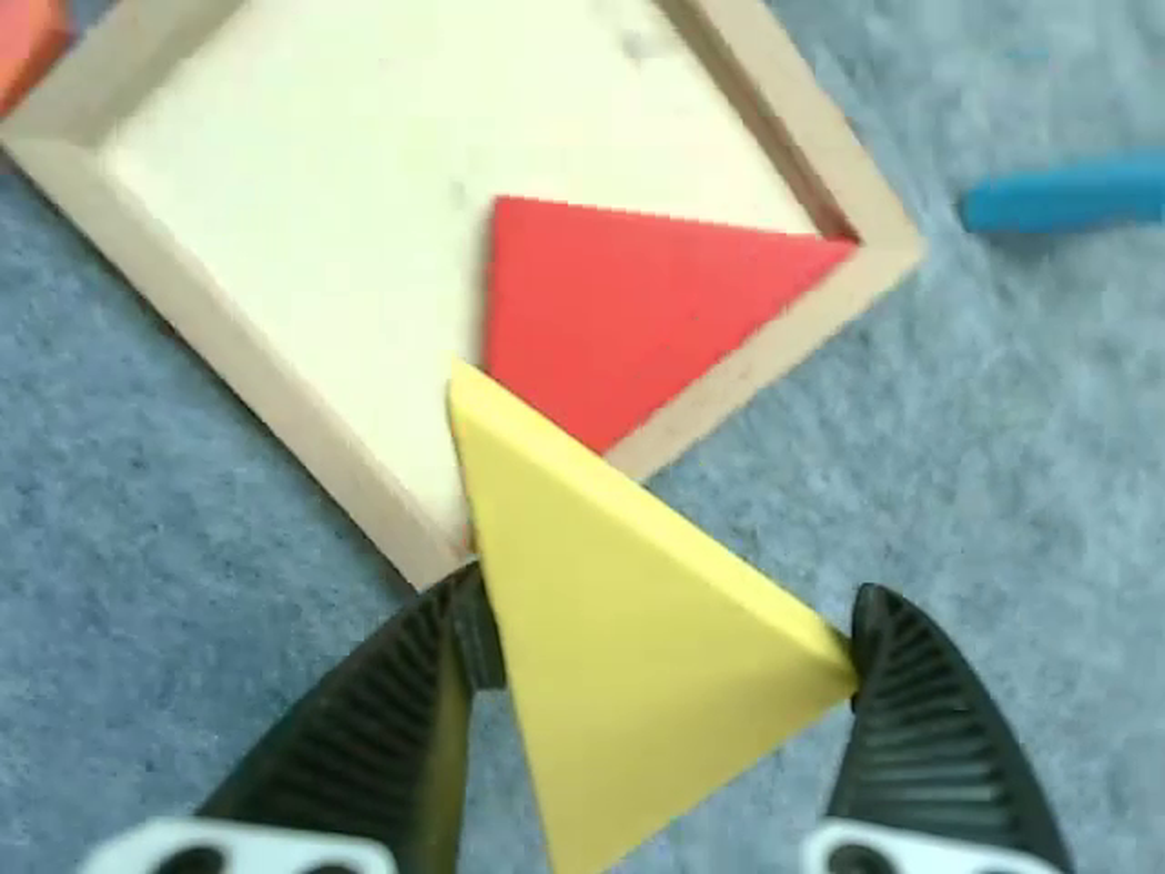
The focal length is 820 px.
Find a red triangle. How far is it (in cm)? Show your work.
Position in the image: (628, 310)
Edges: (649, 418), (674, 219)
Size in pixels = √((674 - 649)² + (418 - 219)²) = 201 px
True size ≈ 3.7 cm
Distance from the camera = focal length × true size / size in pixels = 820 × 3.7 / 201 = 15.1 cm
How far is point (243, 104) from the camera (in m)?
0.15
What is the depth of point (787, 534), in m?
0.17
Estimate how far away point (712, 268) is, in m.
0.15
